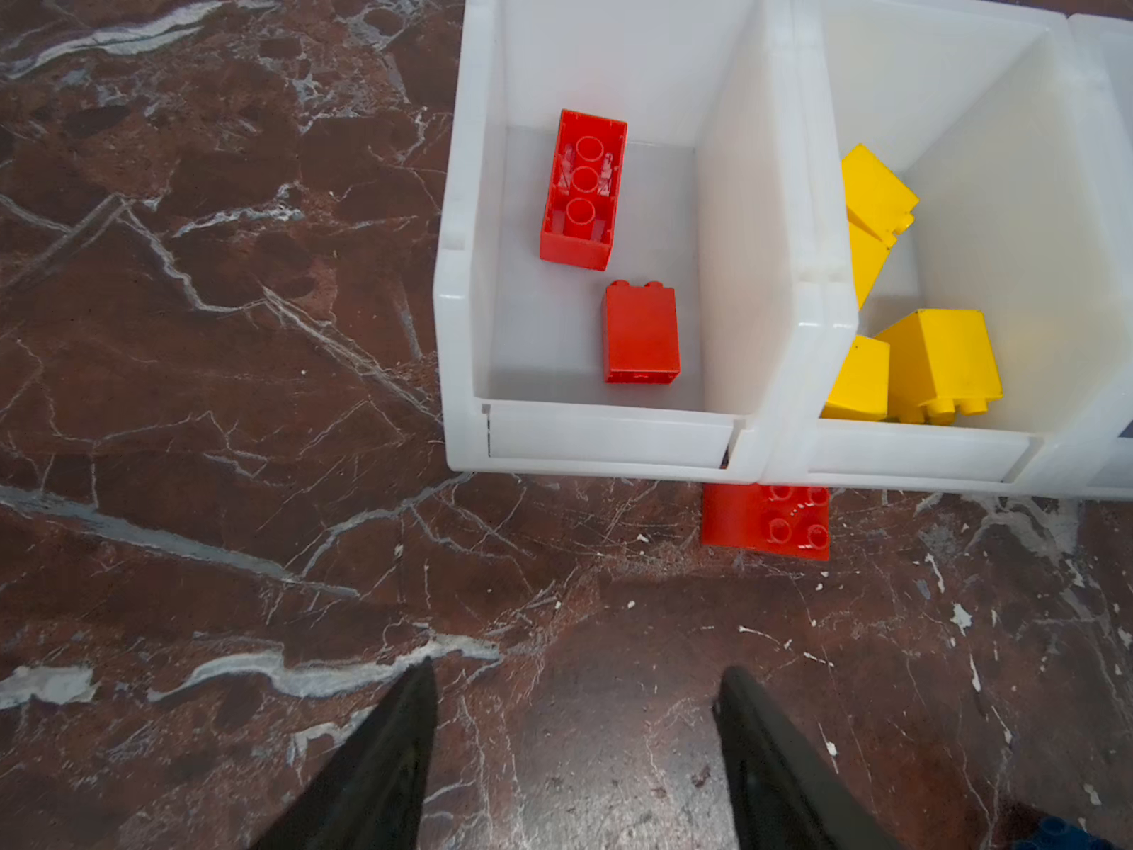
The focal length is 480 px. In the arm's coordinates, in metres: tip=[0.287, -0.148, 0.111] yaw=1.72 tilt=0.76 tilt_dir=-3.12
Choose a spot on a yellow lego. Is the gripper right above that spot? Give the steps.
Yellow lego: at (944, 370)
Spot straight below the gripper: (541, 633)
Gap right in the picture ≈ 0.168 m
Gap up in the picture ≈ 0.098 m
Picture right, in the arm's axes = (cos(yaw), sin(yaw)) = (cos(1.72), sin(1.72)) = (-0.149, 0.989)
Picture up, in the arm's axes = (-sin(yaw), cos(yaw)) = (-0.989, -0.149)
Move = gap right * picture right + gap up * picture up = 0.168 * (-0.149, 0.989) + 0.098 * (-0.989, -0.149) = (-0.122, 0.152) m
Goal = tip + move = (0.287, -0.148) + (-0.122, 0.152) = (0.165, 0.004) m
Length of the move = sqrt((-0.122)^2 + 0.152^2) = 0.195 m
Lined up (within 0.02 m)? 0.195 >= 0.02, so no
